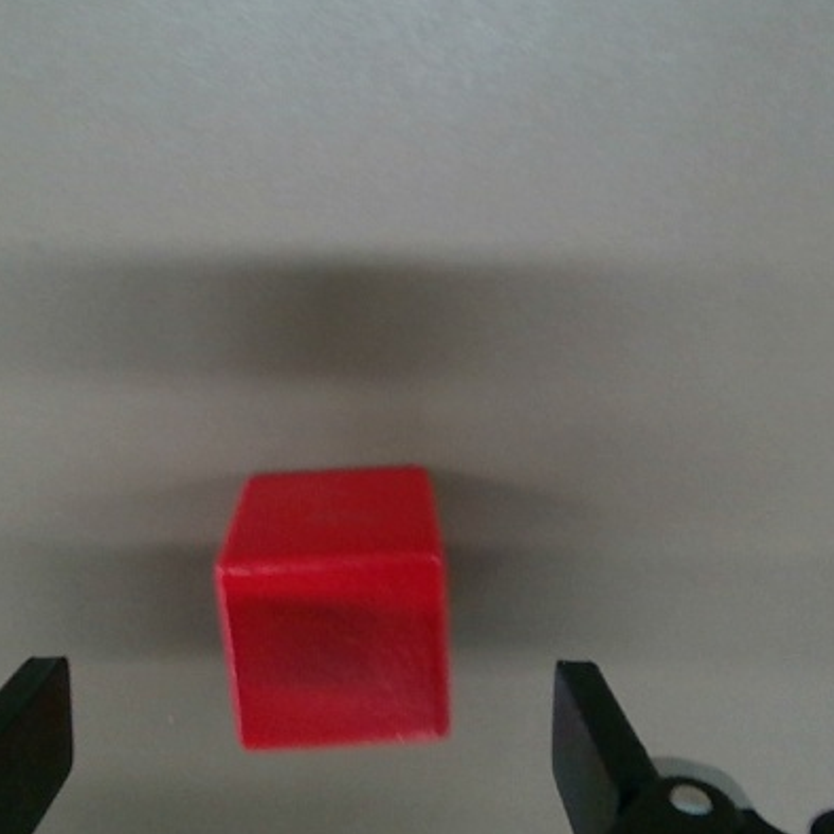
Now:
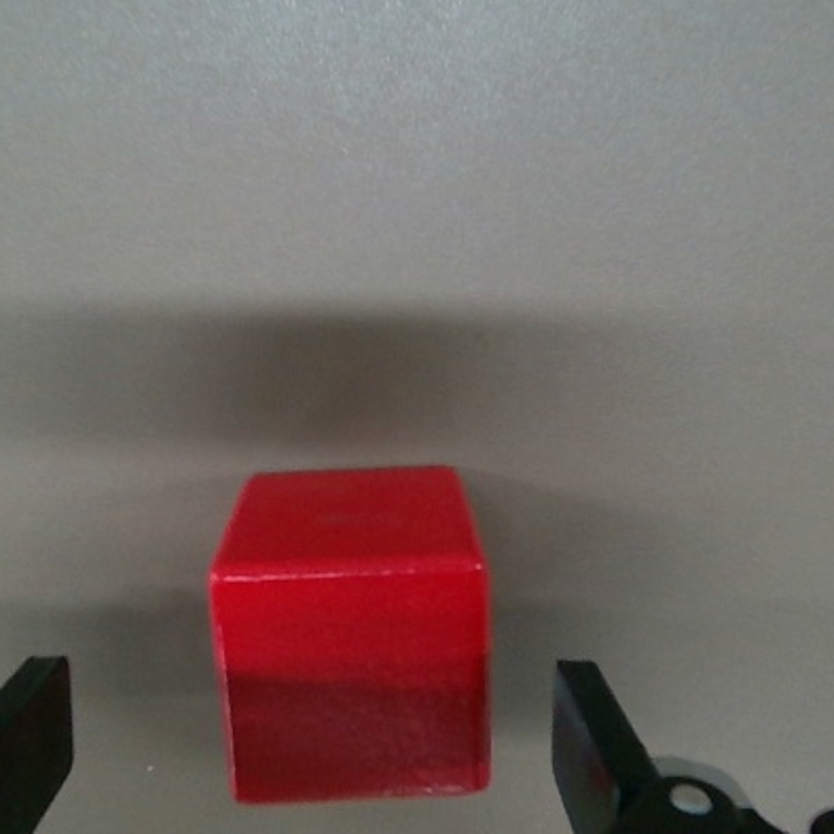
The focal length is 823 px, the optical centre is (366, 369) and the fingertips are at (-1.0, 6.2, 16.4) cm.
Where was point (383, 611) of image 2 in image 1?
[358, 597]
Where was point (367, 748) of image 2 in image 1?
[348, 705]
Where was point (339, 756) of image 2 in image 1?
[326, 712]
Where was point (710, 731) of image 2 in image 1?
[692, 680]
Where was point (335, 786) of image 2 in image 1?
[324, 735]
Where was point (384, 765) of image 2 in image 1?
[363, 719]
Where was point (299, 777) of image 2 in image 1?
[294, 729]
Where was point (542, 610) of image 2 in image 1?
[527, 554]
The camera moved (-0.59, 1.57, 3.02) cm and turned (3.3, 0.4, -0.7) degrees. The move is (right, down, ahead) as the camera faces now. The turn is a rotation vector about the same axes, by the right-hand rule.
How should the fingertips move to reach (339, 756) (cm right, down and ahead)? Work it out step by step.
Match in image 1: (326, 712)
Lens distortion: small
Without the rotation = (326, 712) rotated by (-3.3, -0.4, 0.7) degrees = (315, 769)
Parallax in x = 315 - 339 = -24 px
Pixels from centre = 315 - 366 = -51 px
Depth = (focal length * move right - pixels from centre * move ahead) / parallax = (823 * (-0.59) - (-51) * 3.02) / (-24) = (-485.57 - (-154.02)) / (-24) = -331.55 / (-24) = 13.8 cm
Right of the camera = (x - centre x) * depth / focal length = (339 - 366) * 13.8 / 823 = -0.5 cm
Down from the camera = (y - centre y) * depth / focal length = (756 - 369) * 13.8 / 823 = 6.5 cm
From the fingertips = (right, down, depth) - fingertips = (-0.5, 6.5, 13.8) - (-1.0, 6.2, 16.4) = (0.5, 0.3, -2.6) cm
Would the fingertips close on that exact spot? maybe
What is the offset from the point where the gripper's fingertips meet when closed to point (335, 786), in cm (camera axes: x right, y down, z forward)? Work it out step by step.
Match in image 1: (324, 735)
Lens distortion: small
Without the rotation = (324, 735) rotated by (-3.3, -0.4, 0.7) degrees = (312, 793)
Parallax in x = 312 - 335 = -23 px
Pixels from centre = 312 - 366 = -54 px
Depth = (focal length * move right - pixels from centre * move ahead) / parallax = (823 * (-0.59) - (-54) * 3.02) / (-23) = (-485.57 - (-163.08)) / (-23) = -322.49 / (-23) = 14.0 cm
Right of the camera = (x - centre x) * depth / focal length = (335 - 366) * 14.0 / 823 = -0.5 cm
Down from the camera = (y - centre y) * depth / focal length = (786 - 369) * 14.0 / 823 = 7.1 cm
From the fingertips = (right, down, depth) - fingertips = (-0.5, 7.1, 14.0) - (-1.0, 6.2, 16.4) = (0.5, 0.9, -2.4) cm
Would the fingertips close on that exact spot? yes
